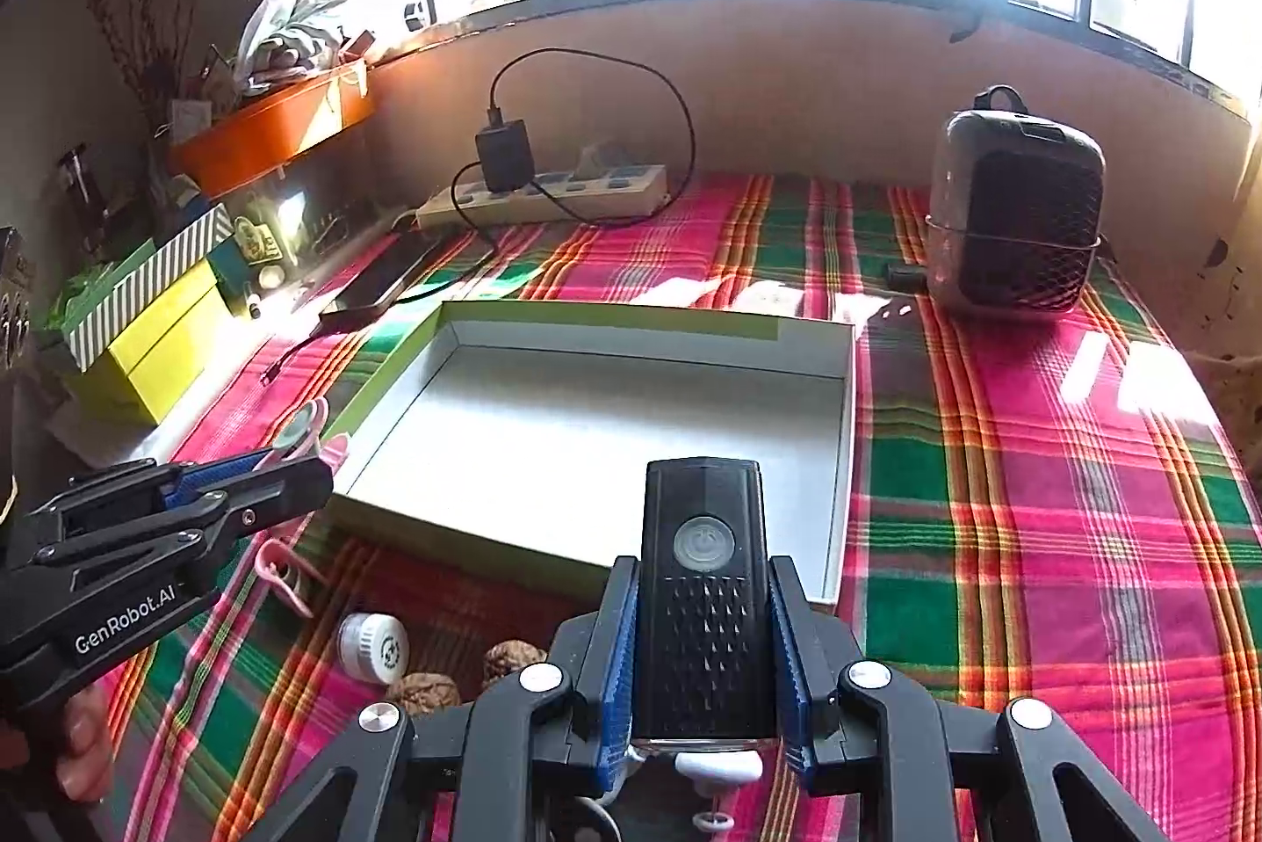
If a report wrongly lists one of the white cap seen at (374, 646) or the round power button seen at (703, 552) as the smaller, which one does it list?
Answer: The white cap
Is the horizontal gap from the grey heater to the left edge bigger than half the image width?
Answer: Yes
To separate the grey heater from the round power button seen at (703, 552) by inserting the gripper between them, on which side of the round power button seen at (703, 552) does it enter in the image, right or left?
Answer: Right
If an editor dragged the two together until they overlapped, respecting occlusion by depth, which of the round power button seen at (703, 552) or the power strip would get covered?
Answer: The power strip
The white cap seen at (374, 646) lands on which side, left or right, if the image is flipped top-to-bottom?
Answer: Left
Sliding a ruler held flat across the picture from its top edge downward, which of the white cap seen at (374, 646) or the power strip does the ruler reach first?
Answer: The power strip
